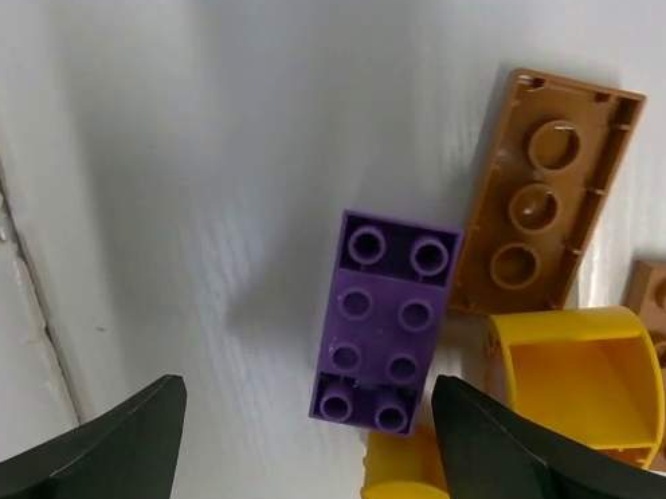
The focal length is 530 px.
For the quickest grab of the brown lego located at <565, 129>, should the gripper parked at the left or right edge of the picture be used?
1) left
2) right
2)
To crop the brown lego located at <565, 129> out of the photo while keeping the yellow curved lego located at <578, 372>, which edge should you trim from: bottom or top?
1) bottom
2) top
2)
